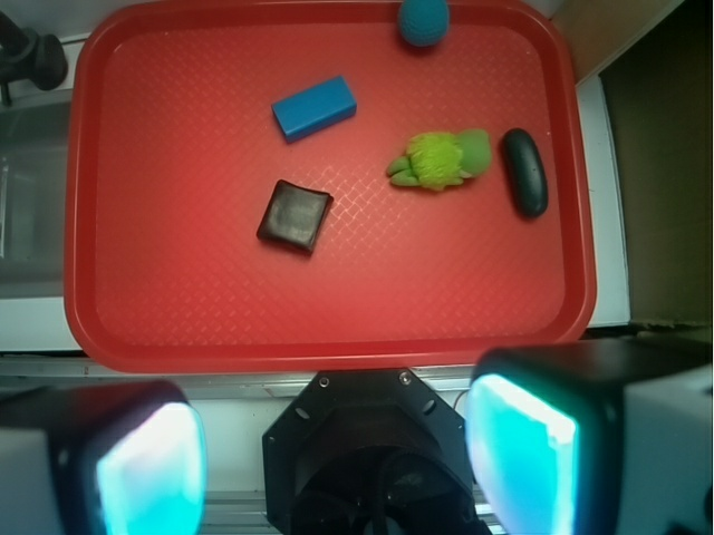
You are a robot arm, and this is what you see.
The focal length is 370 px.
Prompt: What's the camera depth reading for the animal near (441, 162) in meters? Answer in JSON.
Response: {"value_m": 0.267}

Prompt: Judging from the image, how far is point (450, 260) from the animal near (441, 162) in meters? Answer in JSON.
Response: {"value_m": 0.077}

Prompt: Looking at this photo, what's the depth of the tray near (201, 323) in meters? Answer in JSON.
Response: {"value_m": 0.283}

